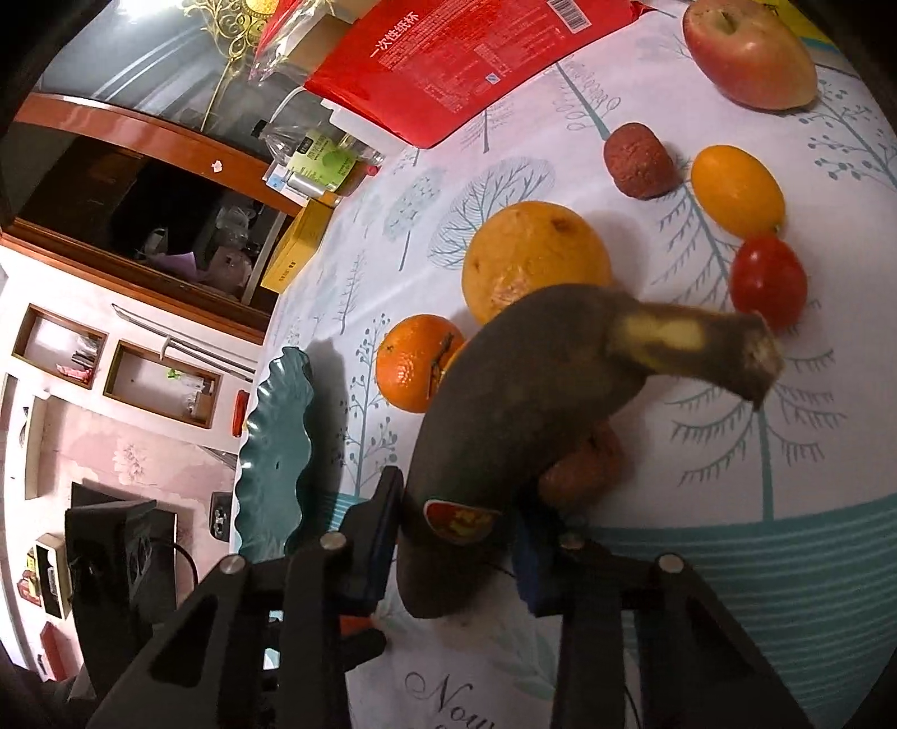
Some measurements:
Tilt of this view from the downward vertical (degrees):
51
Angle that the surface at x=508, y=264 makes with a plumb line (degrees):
73
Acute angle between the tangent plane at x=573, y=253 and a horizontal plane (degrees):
59
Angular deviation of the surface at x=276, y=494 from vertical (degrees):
88
